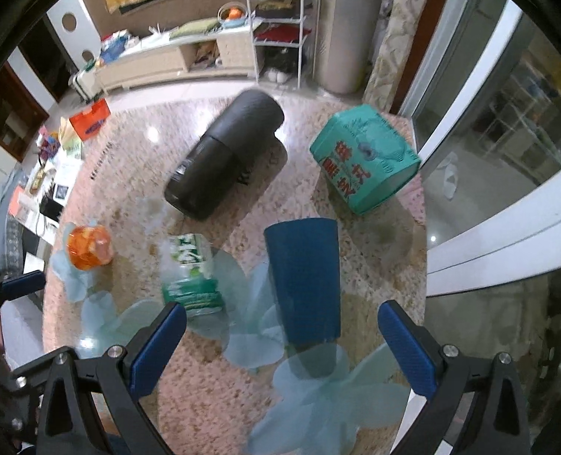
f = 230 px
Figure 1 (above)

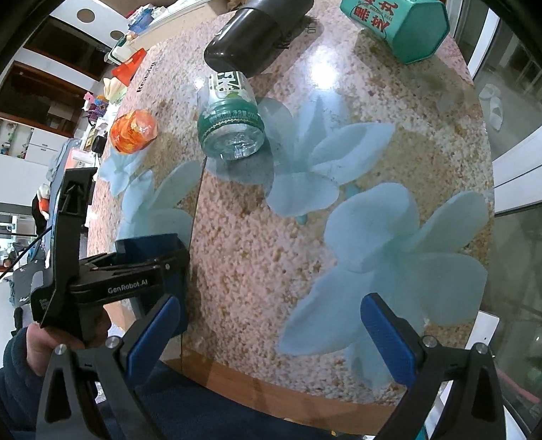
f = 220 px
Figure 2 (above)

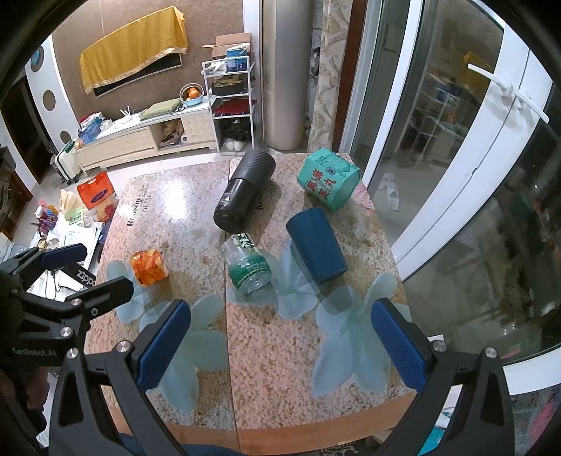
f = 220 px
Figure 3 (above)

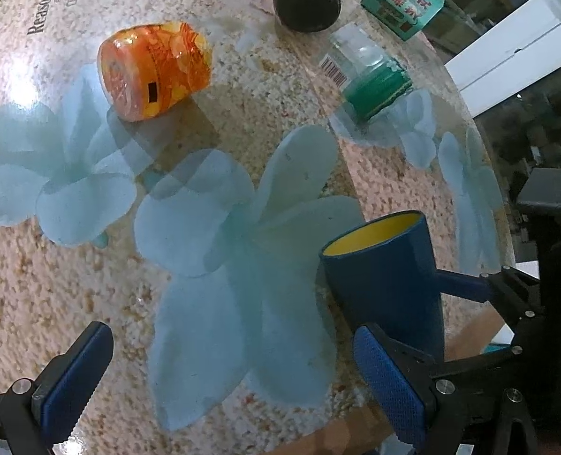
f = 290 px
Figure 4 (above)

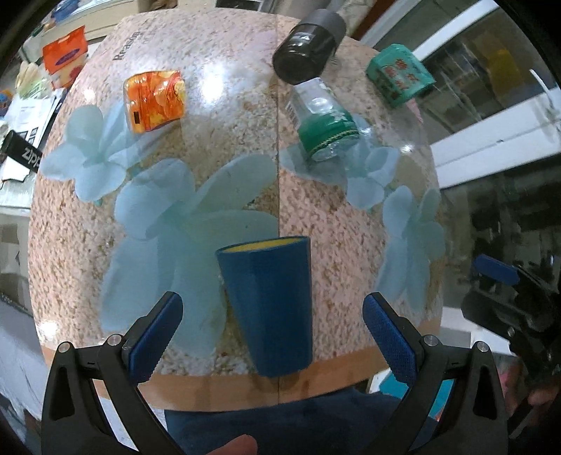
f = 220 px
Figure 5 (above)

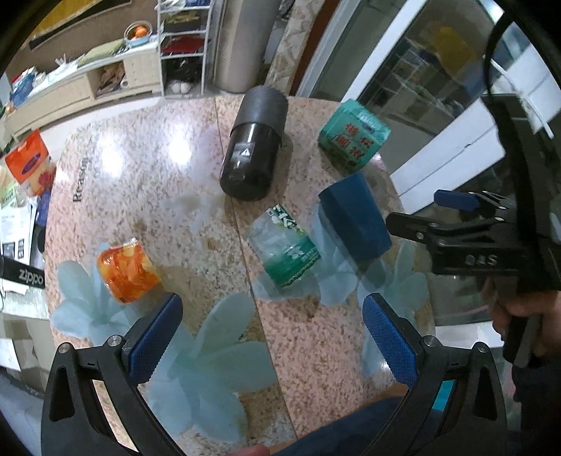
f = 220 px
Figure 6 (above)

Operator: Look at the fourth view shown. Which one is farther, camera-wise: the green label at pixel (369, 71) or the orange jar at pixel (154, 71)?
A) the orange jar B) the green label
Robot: B)
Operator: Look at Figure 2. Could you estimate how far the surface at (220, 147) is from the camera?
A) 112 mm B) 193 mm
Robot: B)
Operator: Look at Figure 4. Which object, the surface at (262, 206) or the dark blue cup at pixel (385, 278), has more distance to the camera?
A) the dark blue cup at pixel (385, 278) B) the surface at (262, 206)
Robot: B)
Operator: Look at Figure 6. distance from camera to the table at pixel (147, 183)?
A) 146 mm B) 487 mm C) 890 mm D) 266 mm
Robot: D)
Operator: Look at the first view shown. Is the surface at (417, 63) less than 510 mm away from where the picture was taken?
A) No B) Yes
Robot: A)
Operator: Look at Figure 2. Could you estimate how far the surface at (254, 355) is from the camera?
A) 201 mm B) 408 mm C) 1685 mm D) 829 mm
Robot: A)
